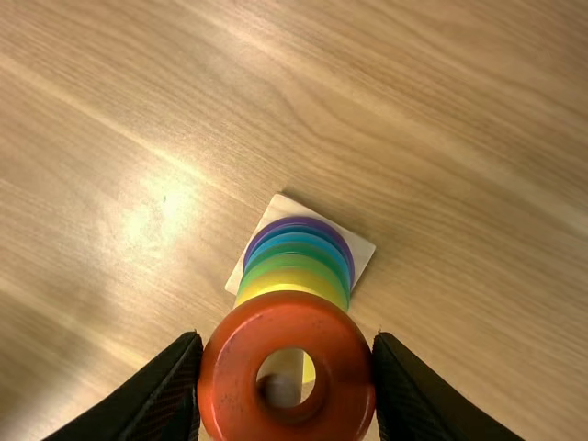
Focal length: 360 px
Tell me the distance from the viewpoint to the surface at (242, 20). I need it in inches.
Answer:
roughly 10.4 in
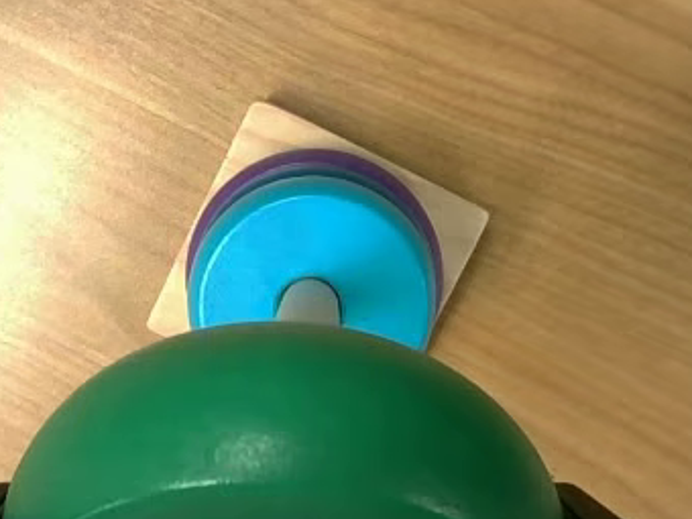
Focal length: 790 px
Tell me the distance from the viewpoint to the peg at (308, 300). I need it in inches.
Answer:
roughly 7.2 in
